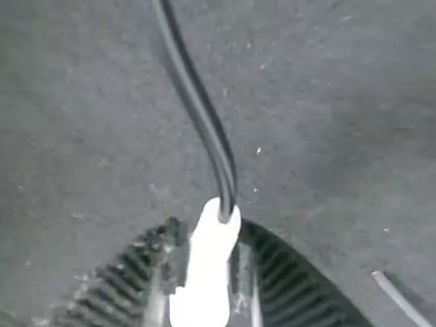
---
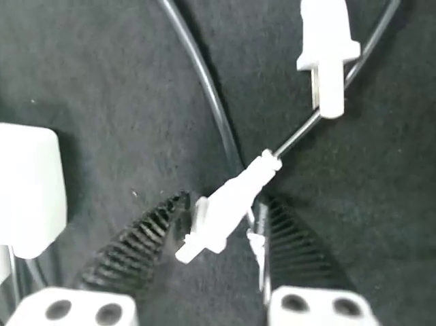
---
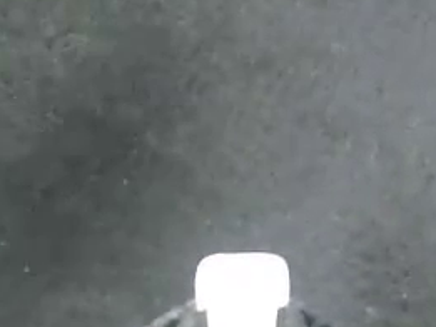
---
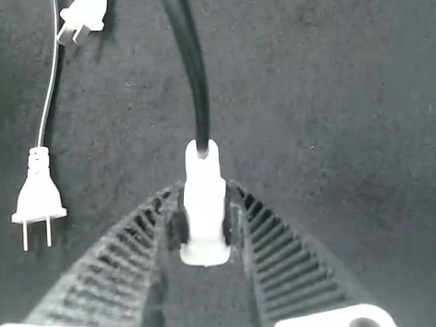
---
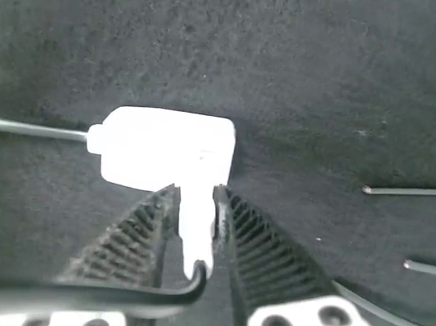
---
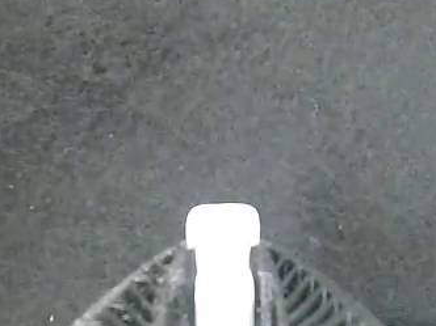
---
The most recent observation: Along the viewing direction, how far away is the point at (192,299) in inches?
4.8 inches

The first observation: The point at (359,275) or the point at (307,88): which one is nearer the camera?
the point at (307,88)

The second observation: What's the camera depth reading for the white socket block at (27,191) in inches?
4.7 inches

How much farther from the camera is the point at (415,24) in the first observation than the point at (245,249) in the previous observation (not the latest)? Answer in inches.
2.2 inches

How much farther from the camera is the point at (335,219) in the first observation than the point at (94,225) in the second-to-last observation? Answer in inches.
1.3 inches

